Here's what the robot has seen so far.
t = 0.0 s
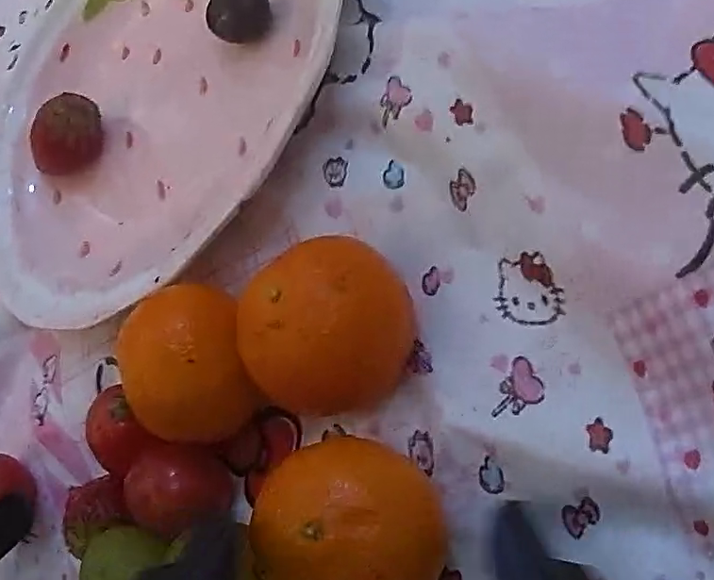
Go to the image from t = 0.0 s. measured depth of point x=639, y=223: 4.2 in
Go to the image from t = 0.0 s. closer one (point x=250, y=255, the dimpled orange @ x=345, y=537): the dimpled orange @ x=345, y=537
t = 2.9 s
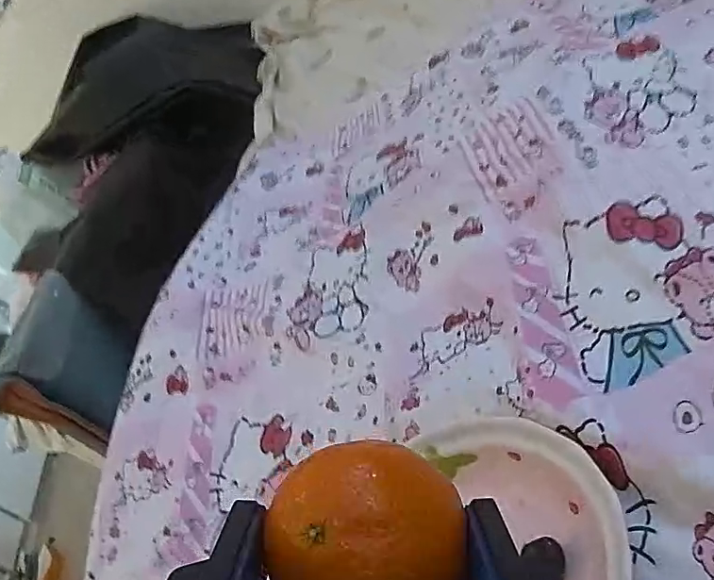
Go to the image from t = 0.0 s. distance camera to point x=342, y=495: 4.2 in
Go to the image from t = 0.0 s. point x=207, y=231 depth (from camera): 6.3 in
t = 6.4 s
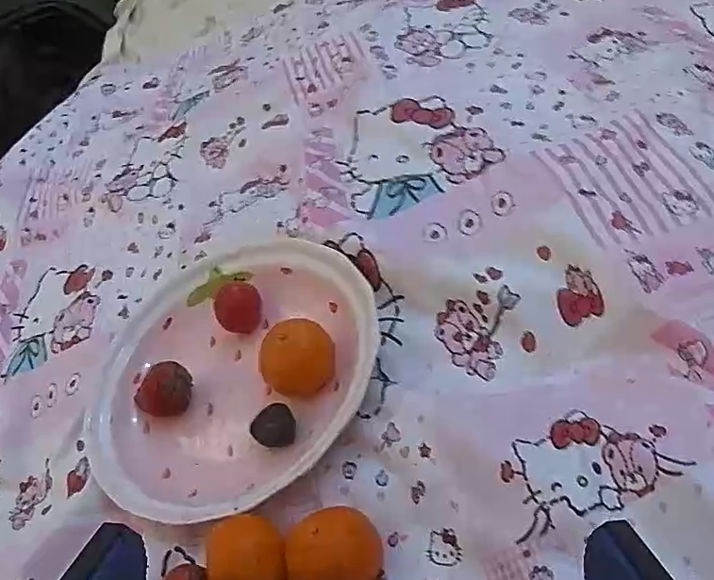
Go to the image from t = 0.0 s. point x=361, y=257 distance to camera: 5.2 in
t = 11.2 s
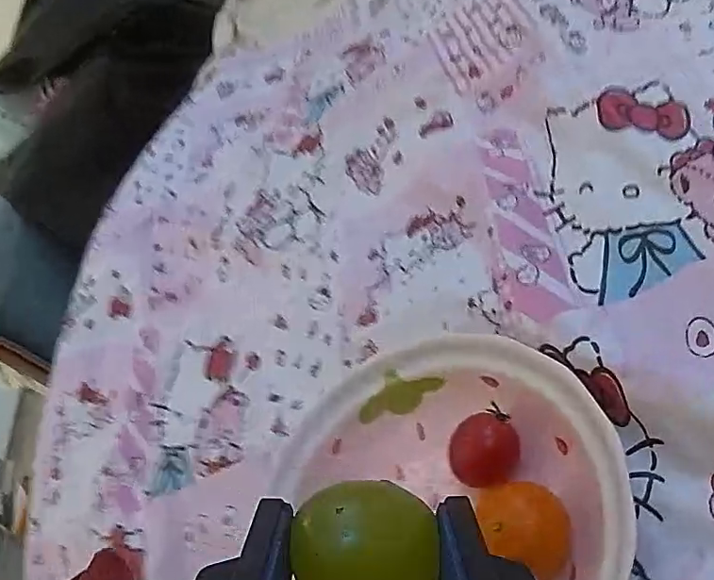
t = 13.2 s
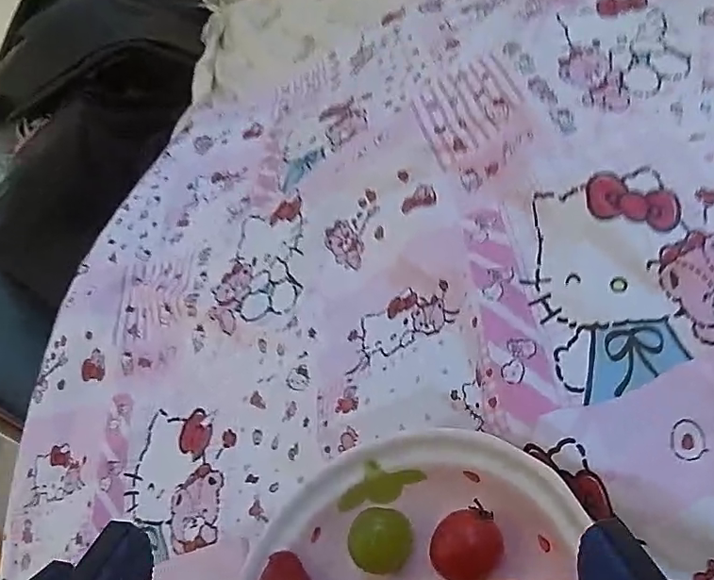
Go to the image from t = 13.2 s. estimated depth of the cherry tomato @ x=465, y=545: 9.0 in
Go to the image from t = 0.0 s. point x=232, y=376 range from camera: 5.6 in
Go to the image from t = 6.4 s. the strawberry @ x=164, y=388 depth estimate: 13.2 in
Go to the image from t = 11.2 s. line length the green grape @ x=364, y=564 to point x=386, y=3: 24.5 in
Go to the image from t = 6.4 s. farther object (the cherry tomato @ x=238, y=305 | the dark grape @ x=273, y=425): the cherry tomato
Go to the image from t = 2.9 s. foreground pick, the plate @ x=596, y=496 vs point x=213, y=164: the plate @ x=596, y=496
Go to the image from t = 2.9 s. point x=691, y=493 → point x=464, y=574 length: 7.2 in
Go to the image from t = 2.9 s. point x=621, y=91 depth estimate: 16.5 in
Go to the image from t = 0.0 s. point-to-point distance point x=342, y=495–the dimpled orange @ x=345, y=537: 0.3 in
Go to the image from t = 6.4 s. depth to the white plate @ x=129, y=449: 13.2 in
